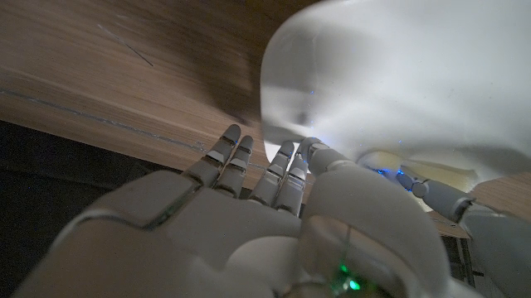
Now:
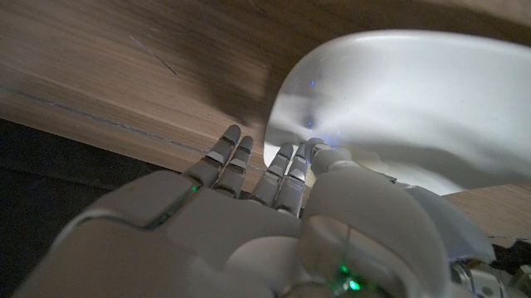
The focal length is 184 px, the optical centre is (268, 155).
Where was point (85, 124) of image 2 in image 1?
[72, 121]
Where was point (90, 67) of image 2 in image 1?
[64, 59]
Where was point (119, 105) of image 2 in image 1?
[101, 100]
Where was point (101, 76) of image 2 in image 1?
[77, 69]
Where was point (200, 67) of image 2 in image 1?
[175, 57]
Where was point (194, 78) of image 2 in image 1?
[171, 69]
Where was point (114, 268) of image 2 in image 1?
on the gripper
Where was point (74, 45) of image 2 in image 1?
[42, 36]
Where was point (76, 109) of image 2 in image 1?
[60, 105]
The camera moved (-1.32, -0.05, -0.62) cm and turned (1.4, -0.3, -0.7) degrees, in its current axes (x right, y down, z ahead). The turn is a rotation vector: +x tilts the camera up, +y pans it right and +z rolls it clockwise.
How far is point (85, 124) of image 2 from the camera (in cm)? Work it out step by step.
In image 1: (72, 121)
Lens distortion: small
Corrected for the turn = (72, 121) rotated by (-1.4, 0.3, 0.7) degrees = (75, 123)
Shift in x = 75 - 85 = -10 px
Pixels from centre = 75 - 268 = -193 px
Depth = (focal length * move right - pixels from centre * move ahead) / shift = (184 * (-1.32) - (-193) * (-0.62)) / (-10) = (-242.88 - 119.66) / (-10) = -362.54 / (-10) = 36.3 cm
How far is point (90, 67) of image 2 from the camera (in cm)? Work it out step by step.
In image 1: (64, 59)
Lens distortion: small, but non-square pixels can throw off triangulation
Depth by eye ≈ 17.8 cm
